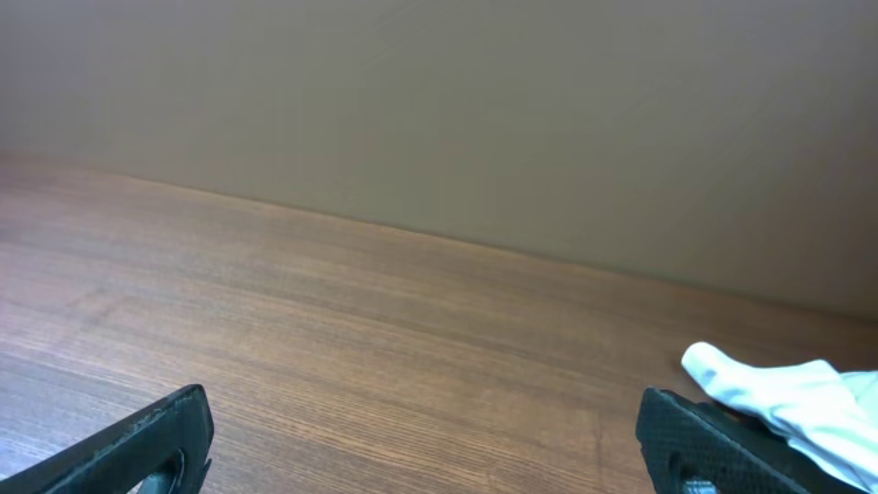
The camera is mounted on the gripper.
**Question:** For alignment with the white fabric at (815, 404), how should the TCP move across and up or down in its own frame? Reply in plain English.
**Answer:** To center the white fabric at (815, 404) on the tool axis, the gripper moves 0.320 m right and 0.206 m down.

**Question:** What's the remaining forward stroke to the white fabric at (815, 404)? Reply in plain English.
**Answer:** The gripper's remaining advance to be level with the white fabric at (815, 404) is 0.214 m.

